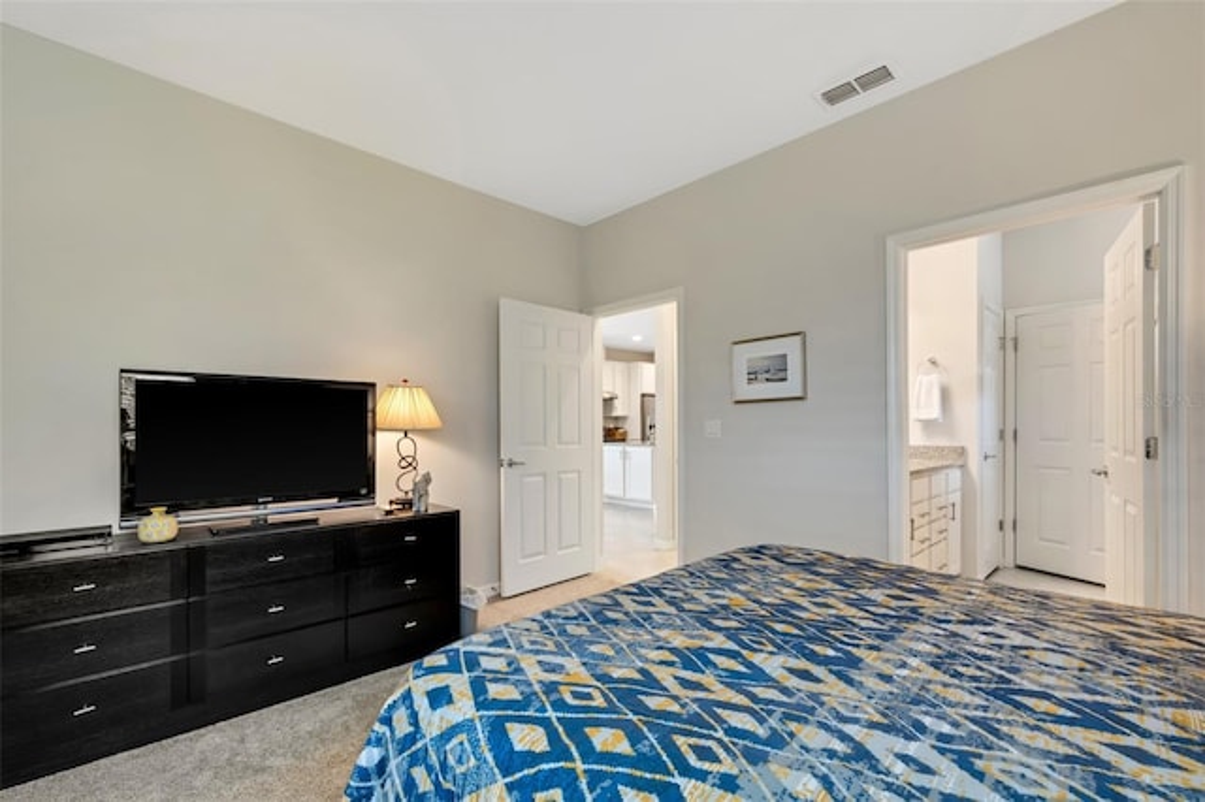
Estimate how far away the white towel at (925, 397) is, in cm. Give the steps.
Opposite edges: (927, 373), (926, 421)
Physical size ≈ 36.1 cm
Size in pixels = √((927 - 926)² + (421 - 373)²) = 48 px
Focal length ≈ 530 px
Distance from the camera = focal length × physical size / size in pixels = 530 × 36.1 / 48 = 398.6 cm
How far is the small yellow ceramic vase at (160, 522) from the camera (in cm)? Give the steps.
Opposite edges: (137, 526), (179, 526)
Physical size ≈ 16.7 cm
Size in pixels = 179 - 137 = 42 px
Distance from the camera = focal length × physical size / size in pixels = 530 × 16.7 / 42 = 210.7 cm
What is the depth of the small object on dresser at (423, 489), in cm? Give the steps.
Opposite edges: (425, 471), (419, 513)
Physical size ≈ 22.7 cm
Size in pixels = √((425 - 419)² + (513 - 471)²) = 42 px
Distance from the camera = focal length × physical size / size in pixels = 530 × 22.7 / 42 = 286.5 cm
